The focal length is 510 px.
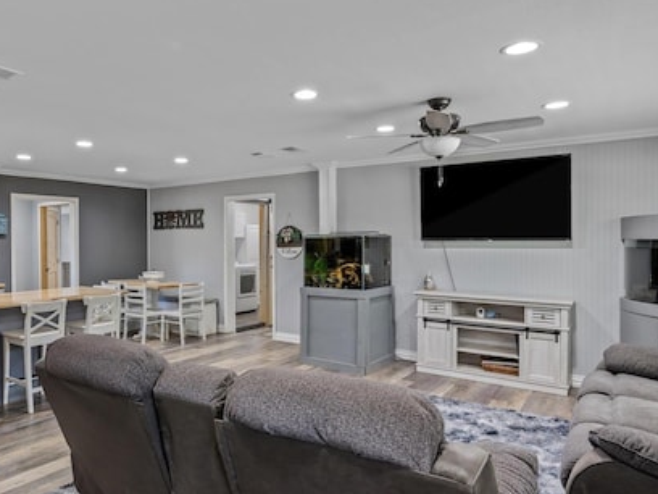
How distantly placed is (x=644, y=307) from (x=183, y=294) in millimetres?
5016

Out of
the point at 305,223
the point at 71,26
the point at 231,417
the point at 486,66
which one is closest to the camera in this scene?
the point at 231,417

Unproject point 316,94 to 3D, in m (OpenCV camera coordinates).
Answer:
(-0.09, -1.00, 3.35)

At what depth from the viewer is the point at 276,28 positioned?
2.26 m

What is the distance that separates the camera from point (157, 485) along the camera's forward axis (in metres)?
2.07

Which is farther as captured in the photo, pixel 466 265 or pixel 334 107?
pixel 466 265

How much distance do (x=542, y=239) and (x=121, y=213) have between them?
5.94 metres

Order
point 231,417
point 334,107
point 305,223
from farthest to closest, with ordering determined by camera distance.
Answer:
point 305,223 → point 334,107 → point 231,417

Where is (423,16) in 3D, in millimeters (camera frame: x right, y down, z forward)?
(392, -984, 2242)

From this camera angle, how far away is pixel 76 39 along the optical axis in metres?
2.25

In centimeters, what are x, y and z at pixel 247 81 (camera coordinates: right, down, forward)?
(-49, -99, 301)

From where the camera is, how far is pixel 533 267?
5467 millimetres

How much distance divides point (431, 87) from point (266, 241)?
626cm

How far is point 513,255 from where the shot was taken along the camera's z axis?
18.2 feet

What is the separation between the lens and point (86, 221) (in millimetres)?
7284

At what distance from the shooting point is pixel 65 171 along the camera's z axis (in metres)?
6.62

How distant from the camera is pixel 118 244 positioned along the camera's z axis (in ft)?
25.5

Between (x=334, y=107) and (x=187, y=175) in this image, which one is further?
(x=187, y=175)

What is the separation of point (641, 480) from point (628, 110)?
3.11 metres

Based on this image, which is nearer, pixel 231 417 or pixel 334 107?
pixel 231 417

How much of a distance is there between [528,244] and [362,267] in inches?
65.6

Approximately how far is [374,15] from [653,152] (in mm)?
3829

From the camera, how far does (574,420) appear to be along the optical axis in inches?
117
